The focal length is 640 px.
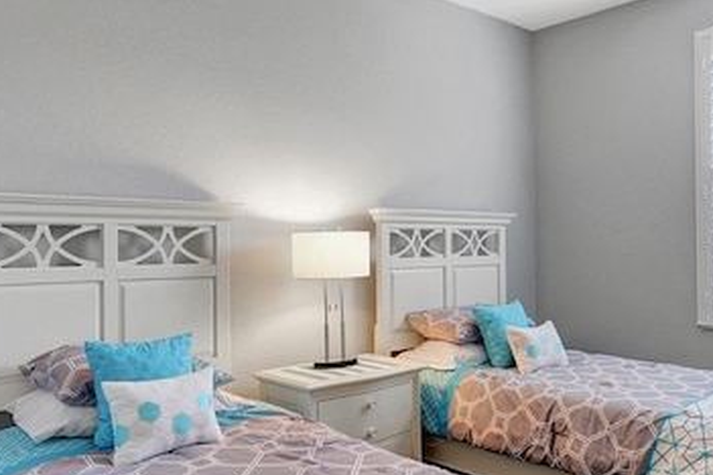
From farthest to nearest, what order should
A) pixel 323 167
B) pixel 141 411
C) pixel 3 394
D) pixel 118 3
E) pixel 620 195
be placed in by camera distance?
pixel 620 195, pixel 323 167, pixel 118 3, pixel 3 394, pixel 141 411

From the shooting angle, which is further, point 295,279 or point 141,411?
point 295,279

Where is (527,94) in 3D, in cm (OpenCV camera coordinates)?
(124, -103, 463)

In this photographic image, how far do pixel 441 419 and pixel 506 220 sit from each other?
1624 millimetres

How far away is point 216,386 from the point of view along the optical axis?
2535mm

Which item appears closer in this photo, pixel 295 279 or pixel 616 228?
pixel 295 279

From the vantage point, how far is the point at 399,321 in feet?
11.7

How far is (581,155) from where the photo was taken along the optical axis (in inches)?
172

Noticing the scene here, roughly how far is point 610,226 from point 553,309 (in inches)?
28.7

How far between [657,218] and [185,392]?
3.14 metres

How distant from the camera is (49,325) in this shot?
97.5 inches

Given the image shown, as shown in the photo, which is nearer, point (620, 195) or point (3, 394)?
point (3, 394)

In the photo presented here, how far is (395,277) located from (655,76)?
82.8 inches

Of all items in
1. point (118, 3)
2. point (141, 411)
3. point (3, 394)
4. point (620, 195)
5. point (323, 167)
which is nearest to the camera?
point (141, 411)

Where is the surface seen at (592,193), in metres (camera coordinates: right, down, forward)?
(1.61, -0.29, 4.30)

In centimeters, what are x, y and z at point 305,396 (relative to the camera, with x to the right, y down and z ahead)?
(-21, 67, 268)

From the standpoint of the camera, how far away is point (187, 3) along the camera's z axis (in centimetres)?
300

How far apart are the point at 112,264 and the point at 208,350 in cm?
56

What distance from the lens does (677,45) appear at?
3853mm

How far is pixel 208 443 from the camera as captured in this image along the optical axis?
6.74 feet

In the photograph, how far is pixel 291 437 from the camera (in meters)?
2.10

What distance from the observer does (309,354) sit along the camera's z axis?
3408mm

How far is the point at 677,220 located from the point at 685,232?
0.09m
